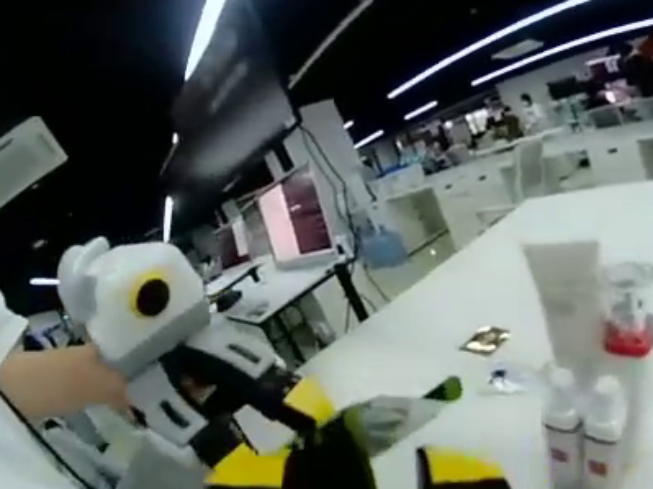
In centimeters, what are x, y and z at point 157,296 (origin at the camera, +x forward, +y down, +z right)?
(17.4, 2.6, -9.5)

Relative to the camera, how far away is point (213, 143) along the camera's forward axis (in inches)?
34.87

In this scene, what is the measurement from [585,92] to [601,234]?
15.568 feet

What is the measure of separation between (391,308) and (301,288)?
0.20 metres

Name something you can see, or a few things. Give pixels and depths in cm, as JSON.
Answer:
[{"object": "tube", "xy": [563, 293], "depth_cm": 19.0}]

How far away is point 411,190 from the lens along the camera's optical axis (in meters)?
3.47

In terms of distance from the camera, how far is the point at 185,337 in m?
0.20

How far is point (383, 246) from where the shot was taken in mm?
3745

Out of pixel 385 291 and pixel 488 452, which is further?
pixel 385 291

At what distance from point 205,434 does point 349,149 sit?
5.08 meters

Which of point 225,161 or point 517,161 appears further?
point 517,161

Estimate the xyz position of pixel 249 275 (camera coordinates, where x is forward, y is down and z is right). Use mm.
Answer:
(1535, 135, -351)

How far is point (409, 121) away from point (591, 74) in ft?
10.03

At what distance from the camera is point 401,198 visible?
12.689 feet

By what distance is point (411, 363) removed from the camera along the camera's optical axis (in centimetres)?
48.1

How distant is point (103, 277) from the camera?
16.1cm

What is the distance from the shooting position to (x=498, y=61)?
4445 mm

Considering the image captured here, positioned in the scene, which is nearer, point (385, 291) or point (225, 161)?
point (225, 161)
